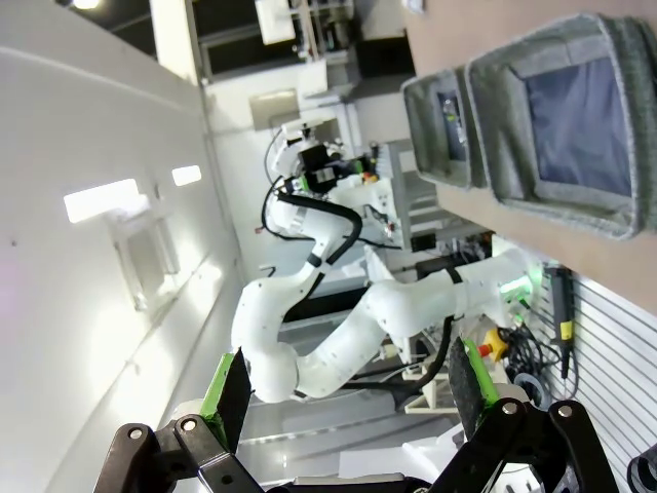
What's the distance to the surface at 147,310 from the camera position in feet? Tell me briefly. -> Depth: 9 feet.
the depth at the surface at 58,190 in feet? Answer in a sentence. -> I'd estimate 6 feet.
If you measured straight from the surface at 439,146 to the surface at 179,342 with a ruler, what would you get in feet? Tell me briefly. -> Straight line: 9 feet.
